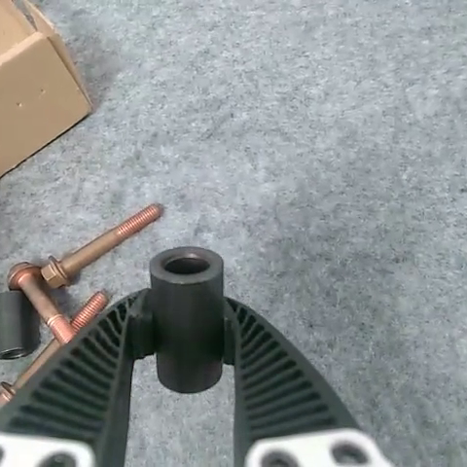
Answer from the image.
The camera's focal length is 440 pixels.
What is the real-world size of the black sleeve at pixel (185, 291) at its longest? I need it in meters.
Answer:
It's 0.042 m long.
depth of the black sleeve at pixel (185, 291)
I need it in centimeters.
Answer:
About 11.2 cm from the camera.
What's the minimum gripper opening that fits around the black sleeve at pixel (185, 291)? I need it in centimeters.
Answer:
Looks like 1.9 cm.
